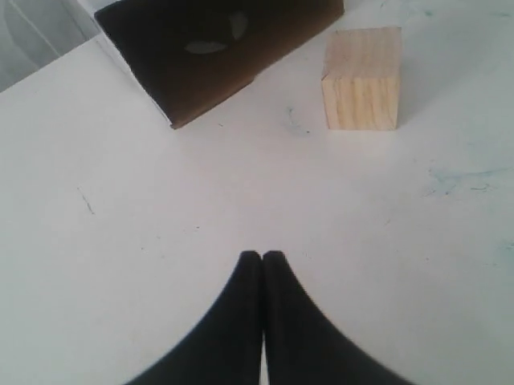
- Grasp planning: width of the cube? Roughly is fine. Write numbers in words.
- six centimetres
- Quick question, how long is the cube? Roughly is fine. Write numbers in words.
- nine centimetres
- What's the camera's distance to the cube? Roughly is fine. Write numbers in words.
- thirty-two centimetres
